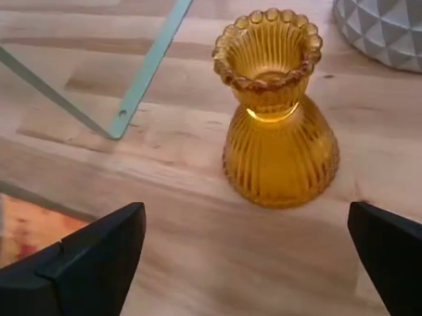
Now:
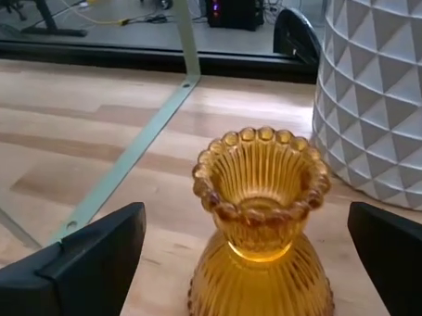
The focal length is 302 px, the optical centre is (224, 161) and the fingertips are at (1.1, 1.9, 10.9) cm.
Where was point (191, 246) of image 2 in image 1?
[221, 121]
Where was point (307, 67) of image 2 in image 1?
out of view
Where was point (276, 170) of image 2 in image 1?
[282, 46]
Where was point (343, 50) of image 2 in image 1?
out of view
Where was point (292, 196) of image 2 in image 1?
[293, 68]
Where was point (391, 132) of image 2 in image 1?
out of view
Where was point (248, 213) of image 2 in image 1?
[255, 83]
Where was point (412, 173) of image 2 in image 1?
out of view
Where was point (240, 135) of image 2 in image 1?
[250, 19]
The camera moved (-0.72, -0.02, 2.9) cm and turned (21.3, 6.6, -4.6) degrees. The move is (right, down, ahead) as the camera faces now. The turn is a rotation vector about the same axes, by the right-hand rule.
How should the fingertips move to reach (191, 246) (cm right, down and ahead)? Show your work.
In image 1: (221, 121)
Lens distortion: small
Without the rotation = (221, 121) rotated by (-21.3, -6.6, 4.6) degrees = (184, 233)
Disparity in y = 233 - 246 = -13 px
Pixels from centre = 233 - 161 = 72 px
Depth = (focal length * move down - pixels from centre * move ahead) / disparity = (302 * (-0.02) - 72 * 2.9) / (-13) = (-6.04 - 208.8) / (-13) = -214.84 / (-13) = 16.5 cm
Right of the camera = (x - centre x) * depth / focal length = (191 - 224) * 16.5 / 302 = -1.8 cm
Down from the camera = (y - centre y) * depth / focal length = (246 - 161) * 16.5 / 302 = 4.6 cm
Offset = (right, down, depth) - fingertips = (-1.8, 4.6, 16.5) - (1.1, 1.9, 10.9) = (-2.9, 2.7, 5.6) cm
If I closed now, would that point be between the fingertips? no
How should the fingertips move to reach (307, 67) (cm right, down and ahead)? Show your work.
In image 1: out of view, so can't triangulate
Estimated depth: about 27.4 cm
Right of the camera = (x - centre x) * depth / focal length = (307 - 224) * 27.4 / 302 = 7.5 cm
Down from the camera = (y - centre y) * depth / focal length = (67 - 161) * 27.4 / 302 = -8.5 cm
Offset = (right, down, depth) - fingertips = (7.5, -8.5, 27.4) - (1.1, 1.9, 10.9) = (6.4, -10.4, 16.5) cm
If I closed now, would that point be between the fingertips? no
